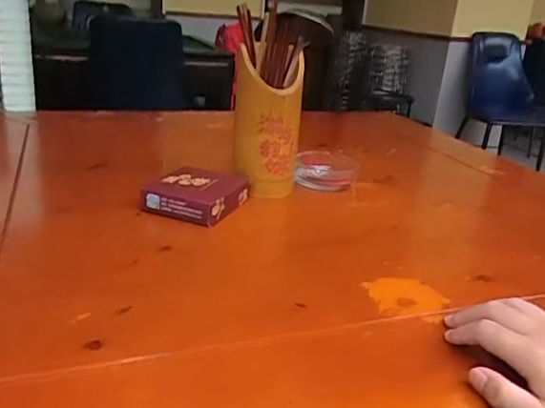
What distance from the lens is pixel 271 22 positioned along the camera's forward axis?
2.020 feet

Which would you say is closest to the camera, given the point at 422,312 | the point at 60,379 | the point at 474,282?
the point at 60,379

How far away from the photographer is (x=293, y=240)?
630mm

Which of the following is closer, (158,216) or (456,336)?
(456,336)

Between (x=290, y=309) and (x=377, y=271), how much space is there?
126 mm

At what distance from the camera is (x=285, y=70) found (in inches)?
27.37

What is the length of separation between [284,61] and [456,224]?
313 mm

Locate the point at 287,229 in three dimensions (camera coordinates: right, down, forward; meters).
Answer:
(0.019, 0.031, 0.654)

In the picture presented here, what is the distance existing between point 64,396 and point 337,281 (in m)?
0.28

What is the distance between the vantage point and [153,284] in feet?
1.67

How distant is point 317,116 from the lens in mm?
1182

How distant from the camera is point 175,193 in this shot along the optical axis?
2.141 feet

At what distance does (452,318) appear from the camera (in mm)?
468

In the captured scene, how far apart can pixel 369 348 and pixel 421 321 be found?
0.07 m

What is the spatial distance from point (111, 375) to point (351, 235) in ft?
1.20

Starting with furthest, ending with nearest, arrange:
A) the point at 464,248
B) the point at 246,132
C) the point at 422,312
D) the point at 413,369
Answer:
1. the point at 246,132
2. the point at 464,248
3. the point at 422,312
4. the point at 413,369

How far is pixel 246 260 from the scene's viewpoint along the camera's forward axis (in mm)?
578

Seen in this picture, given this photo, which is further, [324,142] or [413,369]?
[324,142]

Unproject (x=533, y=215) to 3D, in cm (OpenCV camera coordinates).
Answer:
(35.6, 1.6, 72.3)

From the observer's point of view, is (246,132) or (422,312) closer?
(422,312)

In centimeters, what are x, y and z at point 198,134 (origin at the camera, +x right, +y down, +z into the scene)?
(-15.7, -14.6, 111.4)

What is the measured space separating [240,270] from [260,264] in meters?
0.03

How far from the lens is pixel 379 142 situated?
1113 mm
